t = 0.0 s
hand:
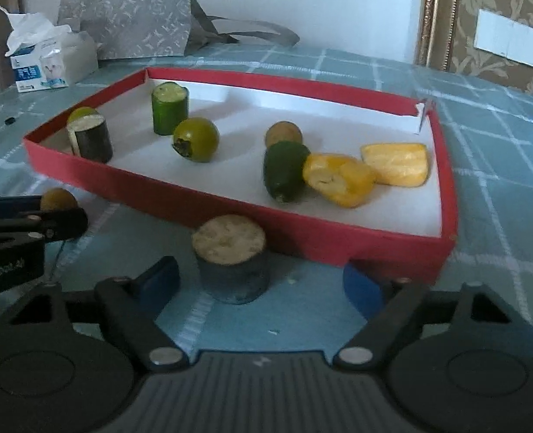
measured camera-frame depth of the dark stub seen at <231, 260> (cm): 13.7
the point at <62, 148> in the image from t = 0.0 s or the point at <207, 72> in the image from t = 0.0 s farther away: point at <207, 72> in the image from t = 0.0 s
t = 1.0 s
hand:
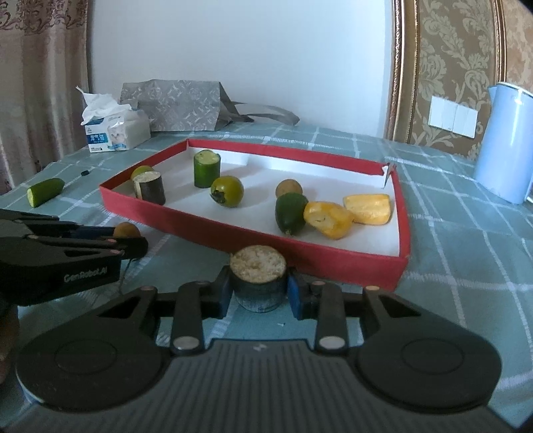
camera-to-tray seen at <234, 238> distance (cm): 19.1
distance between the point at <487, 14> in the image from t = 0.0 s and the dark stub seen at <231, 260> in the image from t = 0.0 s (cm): 72.3
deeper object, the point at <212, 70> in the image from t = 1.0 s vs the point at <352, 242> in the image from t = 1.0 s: point at <212, 70> in the image from t = 1.0 s
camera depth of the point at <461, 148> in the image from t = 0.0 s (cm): 27.8
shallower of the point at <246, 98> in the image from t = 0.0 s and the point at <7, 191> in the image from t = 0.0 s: point at <7, 191> in the image from t = 0.0 s
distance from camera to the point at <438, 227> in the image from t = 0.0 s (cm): 18.6
